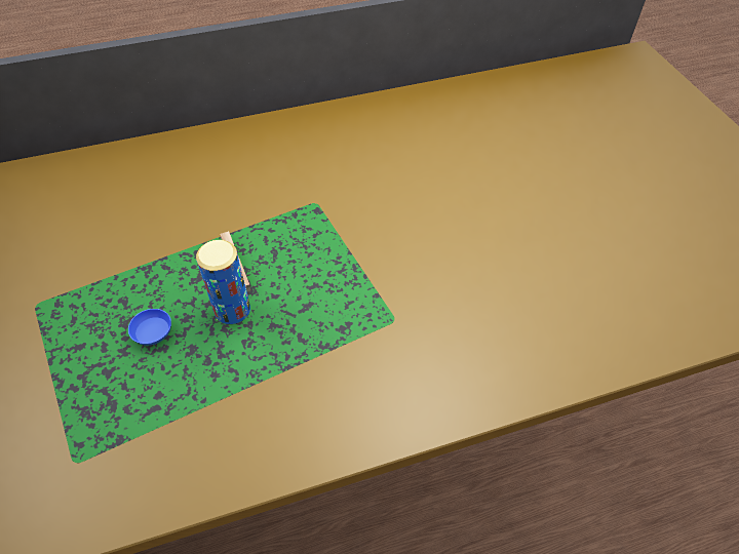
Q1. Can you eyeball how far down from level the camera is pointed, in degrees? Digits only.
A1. 52

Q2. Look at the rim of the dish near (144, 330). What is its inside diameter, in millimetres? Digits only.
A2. 58

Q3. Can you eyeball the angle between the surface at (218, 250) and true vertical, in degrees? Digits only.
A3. 90

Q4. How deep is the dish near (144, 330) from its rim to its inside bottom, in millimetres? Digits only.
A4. 13

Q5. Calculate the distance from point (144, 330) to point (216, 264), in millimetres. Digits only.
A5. 182

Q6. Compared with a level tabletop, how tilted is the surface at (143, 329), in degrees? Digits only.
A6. 1

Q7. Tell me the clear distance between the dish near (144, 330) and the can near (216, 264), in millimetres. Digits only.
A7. 61

